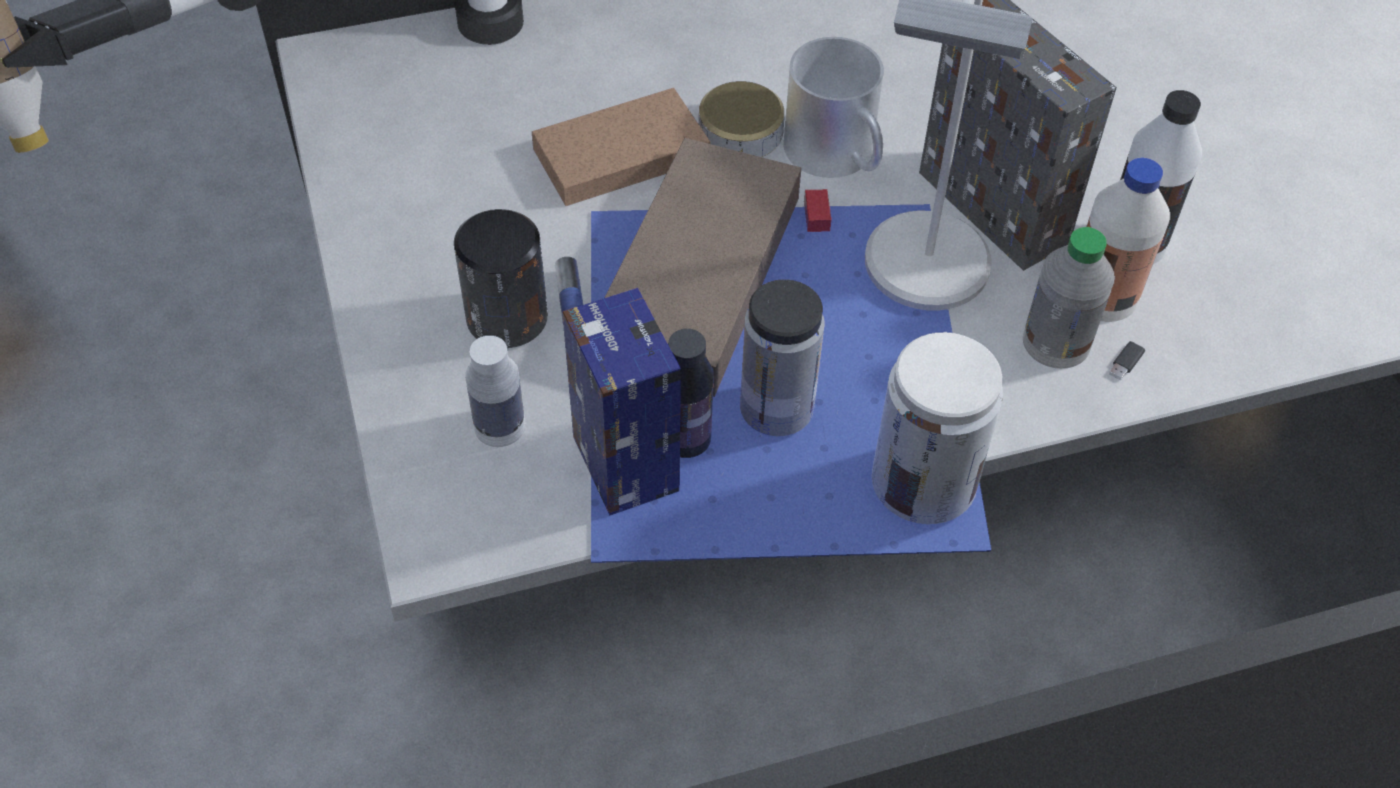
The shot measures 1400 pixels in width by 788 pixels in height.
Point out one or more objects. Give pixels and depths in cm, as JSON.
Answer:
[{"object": "jar", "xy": [781, 357], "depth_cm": 125.5}, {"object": "block", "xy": [817, 210], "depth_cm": 148.4}]

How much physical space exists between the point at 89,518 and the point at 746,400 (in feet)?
4.139

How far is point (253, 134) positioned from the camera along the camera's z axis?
2.660 meters

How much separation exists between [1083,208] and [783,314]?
1.394 feet

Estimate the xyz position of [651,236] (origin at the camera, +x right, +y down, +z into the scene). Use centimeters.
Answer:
(-4.4, -14.3, 142.6)

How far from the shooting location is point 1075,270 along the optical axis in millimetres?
1318

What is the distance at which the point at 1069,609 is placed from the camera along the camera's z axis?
7.005 feet

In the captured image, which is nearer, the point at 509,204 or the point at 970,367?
the point at 970,367

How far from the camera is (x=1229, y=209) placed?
4.991ft

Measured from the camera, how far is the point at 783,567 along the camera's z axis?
7.113 ft

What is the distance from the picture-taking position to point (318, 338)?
2398mm

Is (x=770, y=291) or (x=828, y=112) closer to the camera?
(x=770, y=291)

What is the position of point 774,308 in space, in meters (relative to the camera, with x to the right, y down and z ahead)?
(0.059, -0.068, 1.251)

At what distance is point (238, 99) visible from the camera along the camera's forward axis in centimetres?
271.1

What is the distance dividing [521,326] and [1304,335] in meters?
0.710

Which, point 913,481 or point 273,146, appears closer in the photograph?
point 913,481

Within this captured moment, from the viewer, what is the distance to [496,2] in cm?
162.2

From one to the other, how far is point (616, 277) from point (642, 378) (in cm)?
24.5
